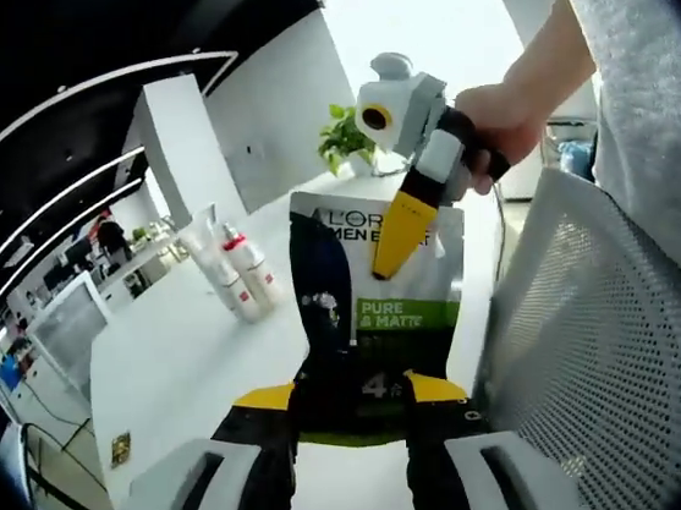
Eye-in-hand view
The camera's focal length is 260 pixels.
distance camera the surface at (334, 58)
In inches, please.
Maybe 84.9 in.

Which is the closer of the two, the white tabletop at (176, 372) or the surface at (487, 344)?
the surface at (487, 344)

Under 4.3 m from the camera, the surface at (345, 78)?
Yep

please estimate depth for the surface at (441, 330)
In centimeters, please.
Maybe 11.5 cm.

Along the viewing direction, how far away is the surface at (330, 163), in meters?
Roughly 1.213 m.

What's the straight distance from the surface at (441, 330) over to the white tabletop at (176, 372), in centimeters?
Around 42.4 cm, point to point.

